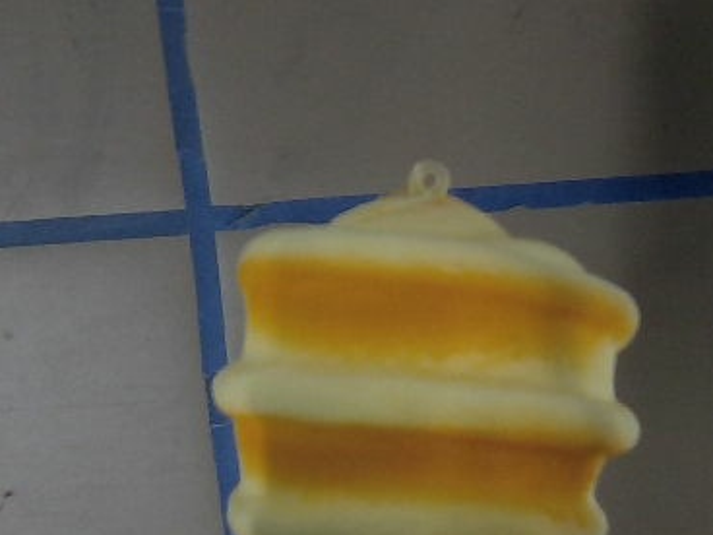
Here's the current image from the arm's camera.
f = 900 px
In this photo, of the point at (x=706, y=485) and the point at (x=566, y=258), the more distant one is the point at (x=706, y=485).
The depth of the point at (x=682, y=411) is 14.3 inches.
The point at (x=698, y=400) appears at a camera distance of 14.3 inches.
In camera coordinates, the point at (x=12, y=218) has a depth of 13.6 inches.
Measured from the camera, the point at (x=566, y=103) is 13.3 inches away.
Measured from the camera, the point at (x=72, y=508) is 14.6 inches away.
